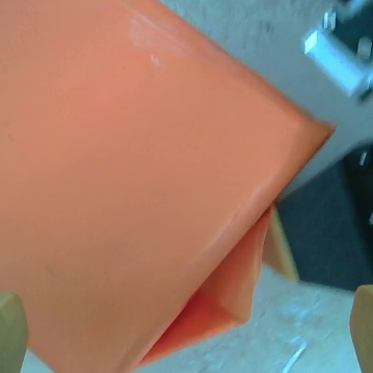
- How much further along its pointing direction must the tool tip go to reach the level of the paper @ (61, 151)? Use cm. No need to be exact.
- 9 cm
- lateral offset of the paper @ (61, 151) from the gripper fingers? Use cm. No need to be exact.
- Left by 5 cm
